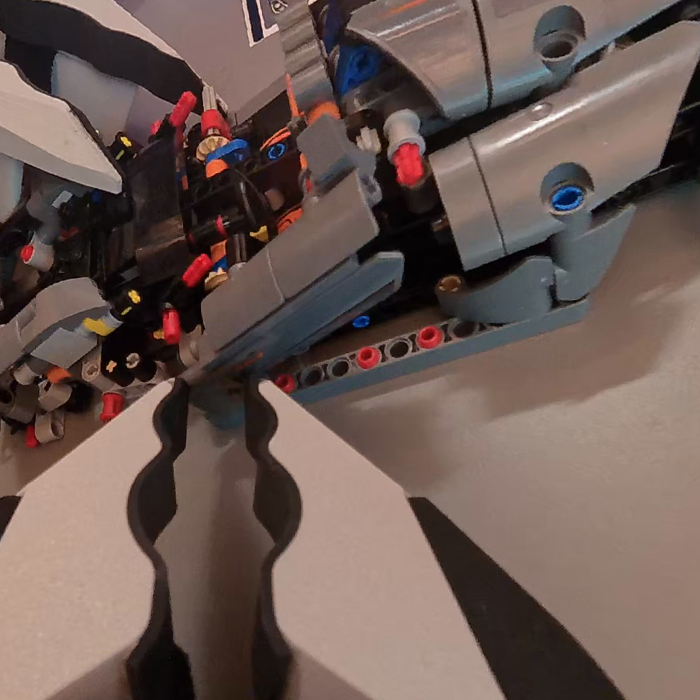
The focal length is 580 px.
[request] please estimate depth for the spot at pixel [173, 226]
Tell me briefly.
[reply] Approximately 160 millimetres.
[request] what depth is the spot at pixel [567, 352] at
Tell me briefly.
[reply] Approximately 154 millimetres.
[request] Tell me how far into the scene the spot at pixel [551, 325] sits, measured from the camera. Tell me briefly.
[reply] I'd estimate 156 millimetres.
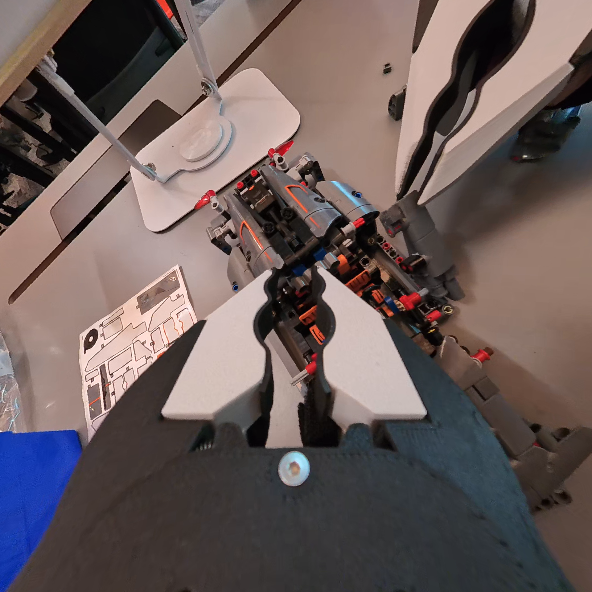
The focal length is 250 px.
[request] please estimate depth for the spot at pixel [17, 177]
Tell me briefly.
[reply] Approximately 2297 millimetres.
[request] what depth is the spot at pixel [457, 235] at
Tell me briefly.
[reply] Approximately 188 millimetres.
[request] Tell me how far into the scene the spot at pixel [129, 116] sits, measured from the camera. Tell me briefly.
[reply] I'd estimate 417 millimetres.
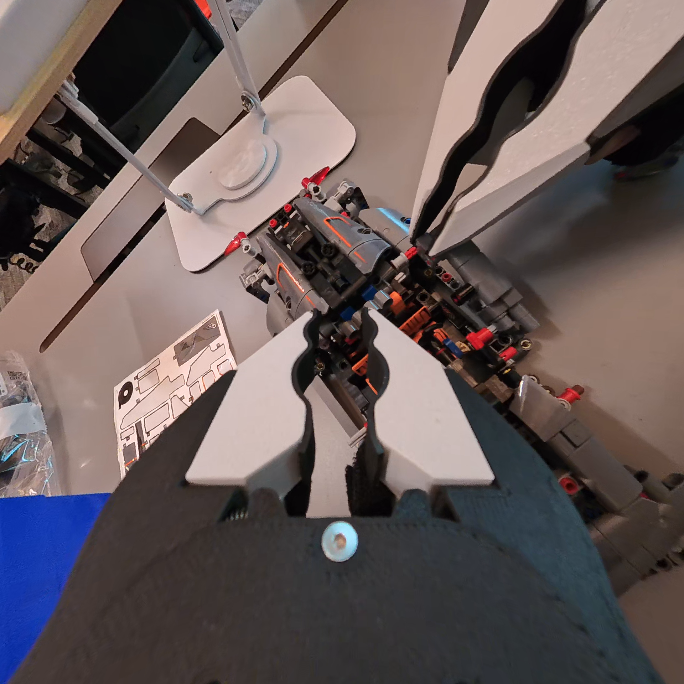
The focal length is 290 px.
[request] please estimate depth for the spot at pixel [14, 115]
Tell me briefly.
[reply] Approximately 162 millimetres.
[request] what depth is the spot at pixel [388, 124] at
Tell me briefly.
[reply] Approximately 264 millimetres.
[request] Tell me how far into the scene the spot at pixel [76, 264] sits, measured from the camera. Tell me briefly.
[reply] I'd estimate 416 millimetres.
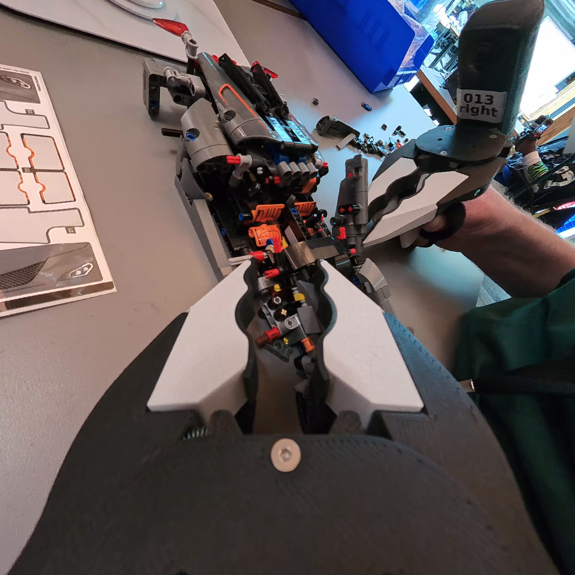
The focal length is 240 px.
[request] please estimate depth for the spot at pixel [216, 187]
Tell me briefly.
[reply] Approximately 164 millimetres.
[request] what depth is the spot at pixel [434, 342] at
Tell me briefly.
[reply] Approximately 255 millimetres.
[request] Tell me how far into the scene the spot at pixel [455, 226] sits, measured from the camera. Tell me briefly.
[reply] I'd estimate 229 millimetres.
